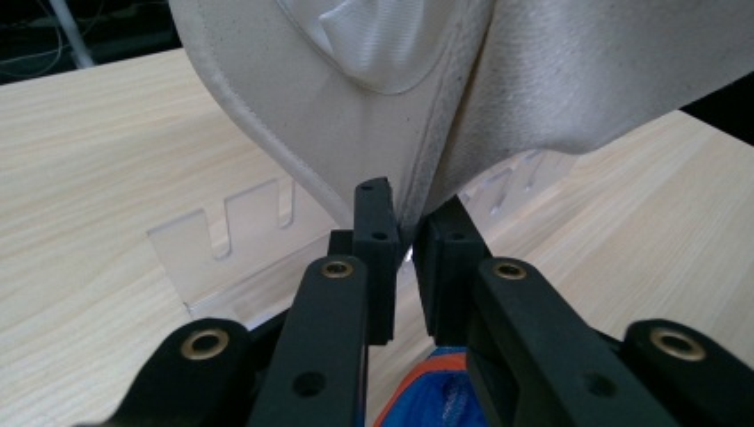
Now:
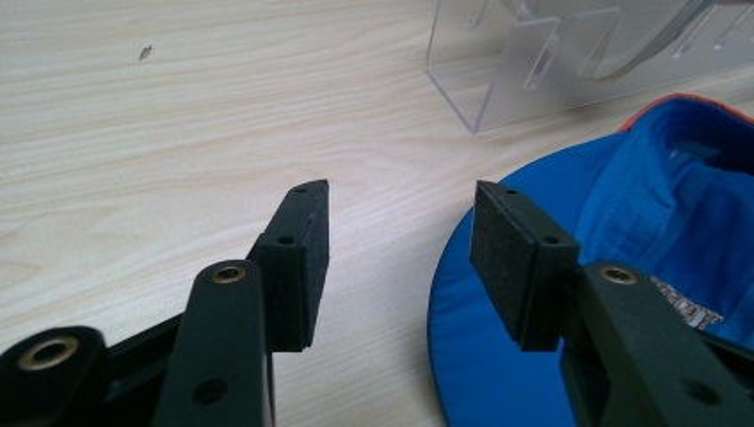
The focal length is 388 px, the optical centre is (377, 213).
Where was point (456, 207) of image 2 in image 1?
out of view
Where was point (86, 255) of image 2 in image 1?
out of view
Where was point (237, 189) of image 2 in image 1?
out of view
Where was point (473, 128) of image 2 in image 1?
hidden
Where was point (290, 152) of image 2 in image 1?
out of view
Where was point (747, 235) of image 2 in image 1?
out of view
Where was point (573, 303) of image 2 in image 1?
on the gripper
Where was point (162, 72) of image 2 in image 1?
out of view
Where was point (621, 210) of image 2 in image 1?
out of view
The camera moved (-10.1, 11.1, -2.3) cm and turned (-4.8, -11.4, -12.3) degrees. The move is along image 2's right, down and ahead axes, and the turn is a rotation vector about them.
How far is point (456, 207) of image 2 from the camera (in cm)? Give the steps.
Match in image 1: out of view, so can't triangulate
Estimated depth ≈ 19.8 cm
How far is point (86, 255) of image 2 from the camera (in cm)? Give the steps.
Match in image 1: out of view, so can't triangulate
Estimated depth ≈ 16.6 cm
